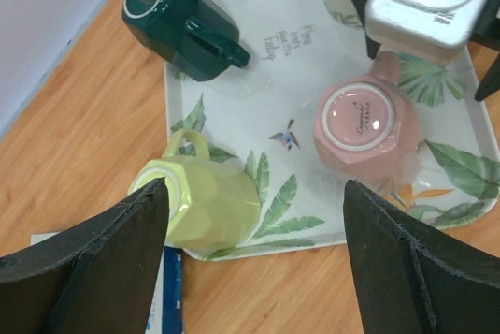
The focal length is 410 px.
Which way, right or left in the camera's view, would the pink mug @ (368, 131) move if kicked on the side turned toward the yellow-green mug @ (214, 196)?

right

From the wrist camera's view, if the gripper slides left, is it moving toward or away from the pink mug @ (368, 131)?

away from

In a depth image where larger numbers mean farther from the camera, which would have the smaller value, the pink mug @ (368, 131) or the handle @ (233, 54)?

the pink mug

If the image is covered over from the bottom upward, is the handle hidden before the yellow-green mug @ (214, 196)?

no

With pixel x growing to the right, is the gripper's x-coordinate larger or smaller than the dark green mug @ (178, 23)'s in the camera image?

larger

